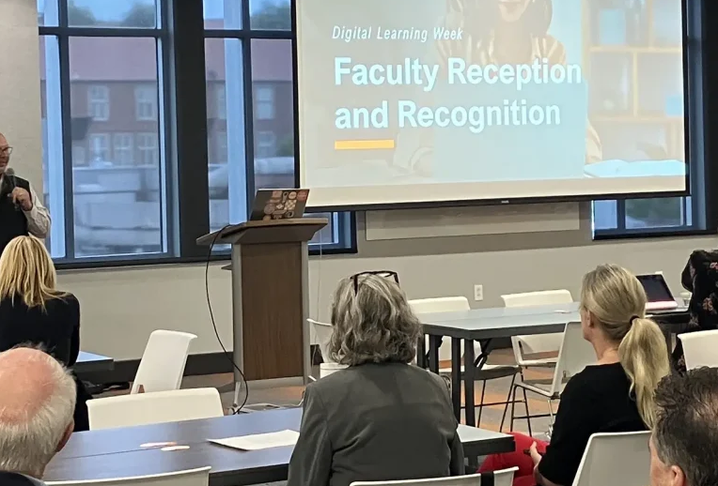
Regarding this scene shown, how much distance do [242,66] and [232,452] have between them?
6727mm

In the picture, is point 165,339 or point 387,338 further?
point 165,339

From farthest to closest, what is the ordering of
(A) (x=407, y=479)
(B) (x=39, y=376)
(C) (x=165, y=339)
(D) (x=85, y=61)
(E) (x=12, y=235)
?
1. (D) (x=85, y=61)
2. (E) (x=12, y=235)
3. (C) (x=165, y=339)
4. (A) (x=407, y=479)
5. (B) (x=39, y=376)

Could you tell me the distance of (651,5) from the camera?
37.3 ft

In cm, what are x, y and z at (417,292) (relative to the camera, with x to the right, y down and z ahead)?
(48, 41, 1073)

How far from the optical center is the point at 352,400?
3554 millimetres

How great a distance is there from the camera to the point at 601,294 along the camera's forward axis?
4.26 m

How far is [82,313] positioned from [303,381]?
216cm

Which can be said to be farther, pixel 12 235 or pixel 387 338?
pixel 12 235

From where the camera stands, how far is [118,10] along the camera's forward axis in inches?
388

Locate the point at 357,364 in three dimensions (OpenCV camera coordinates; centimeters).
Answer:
(0, 34, 365)

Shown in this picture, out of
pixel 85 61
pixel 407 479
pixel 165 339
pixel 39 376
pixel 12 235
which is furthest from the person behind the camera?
pixel 85 61

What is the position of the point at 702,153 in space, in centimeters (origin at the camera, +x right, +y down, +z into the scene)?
(319, -83, 1210)

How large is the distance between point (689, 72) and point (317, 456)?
9152mm

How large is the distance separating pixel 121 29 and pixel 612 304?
645cm

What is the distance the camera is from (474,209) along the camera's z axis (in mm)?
10809

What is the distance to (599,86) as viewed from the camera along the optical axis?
11174mm

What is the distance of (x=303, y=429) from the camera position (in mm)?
3554

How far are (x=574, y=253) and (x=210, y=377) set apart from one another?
3427mm

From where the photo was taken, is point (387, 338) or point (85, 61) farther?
point (85, 61)

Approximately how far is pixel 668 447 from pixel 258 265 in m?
6.07

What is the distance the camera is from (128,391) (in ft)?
31.2

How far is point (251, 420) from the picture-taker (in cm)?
437
